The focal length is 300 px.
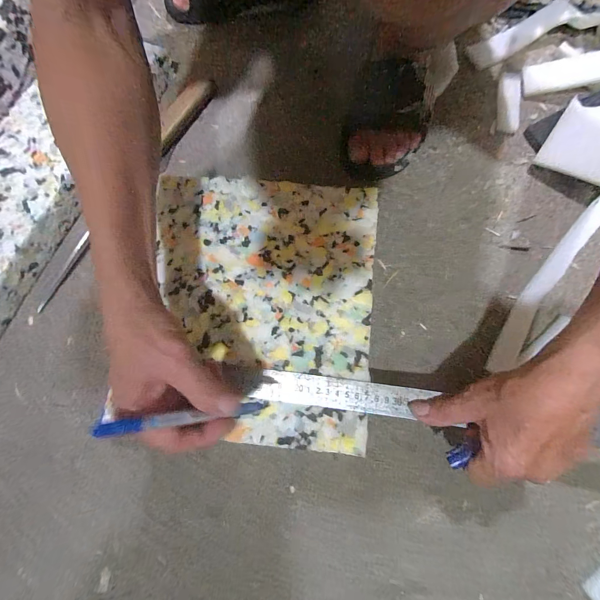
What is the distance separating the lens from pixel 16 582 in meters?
0.308

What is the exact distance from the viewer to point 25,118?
41.9 cm

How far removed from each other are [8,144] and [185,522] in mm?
535

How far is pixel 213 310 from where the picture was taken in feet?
1.098

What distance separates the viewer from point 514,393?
23.5 centimetres

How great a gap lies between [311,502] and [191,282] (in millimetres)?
277

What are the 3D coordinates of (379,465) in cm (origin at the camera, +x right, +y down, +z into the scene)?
(8.8, 18.2, 32.7)

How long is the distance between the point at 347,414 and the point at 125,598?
29.3 centimetres

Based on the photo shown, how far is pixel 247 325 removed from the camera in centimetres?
32.9

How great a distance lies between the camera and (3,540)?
32.2 centimetres

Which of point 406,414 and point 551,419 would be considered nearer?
point 551,419

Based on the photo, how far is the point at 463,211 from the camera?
401 millimetres

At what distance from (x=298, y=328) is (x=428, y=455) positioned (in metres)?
0.199

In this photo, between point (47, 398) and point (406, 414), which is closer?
point (406, 414)

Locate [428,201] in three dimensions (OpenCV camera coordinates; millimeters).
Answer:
(175, -135, 406)

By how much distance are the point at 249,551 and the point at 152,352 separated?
0.252 metres

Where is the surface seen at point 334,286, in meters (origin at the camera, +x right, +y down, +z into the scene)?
(0.039, -0.015, 0.340)

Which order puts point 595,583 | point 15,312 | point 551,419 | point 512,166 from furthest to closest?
1. point 512,166
2. point 15,312
3. point 595,583
4. point 551,419

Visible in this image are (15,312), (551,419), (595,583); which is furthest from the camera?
(15,312)

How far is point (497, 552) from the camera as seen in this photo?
0.301m

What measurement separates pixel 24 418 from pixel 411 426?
451 mm

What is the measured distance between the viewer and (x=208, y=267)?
34.9cm

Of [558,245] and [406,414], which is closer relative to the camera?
[406,414]
